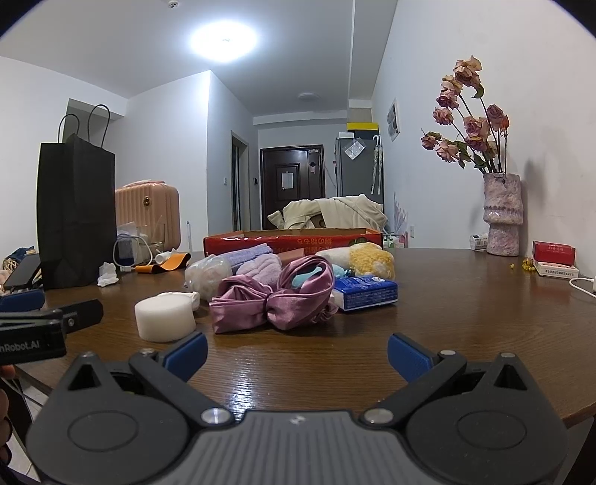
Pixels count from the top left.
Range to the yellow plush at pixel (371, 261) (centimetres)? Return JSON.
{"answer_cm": 37.2}
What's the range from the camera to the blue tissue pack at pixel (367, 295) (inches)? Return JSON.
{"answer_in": 11.7}
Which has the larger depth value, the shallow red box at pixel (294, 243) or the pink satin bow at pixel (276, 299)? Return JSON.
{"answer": "shallow red box"}
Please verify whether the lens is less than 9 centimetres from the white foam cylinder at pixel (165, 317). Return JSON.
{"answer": false}
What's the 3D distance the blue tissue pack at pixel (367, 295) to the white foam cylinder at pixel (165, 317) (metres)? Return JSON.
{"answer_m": 0.208}
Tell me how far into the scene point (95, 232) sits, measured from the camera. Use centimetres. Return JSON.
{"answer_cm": 51.2}
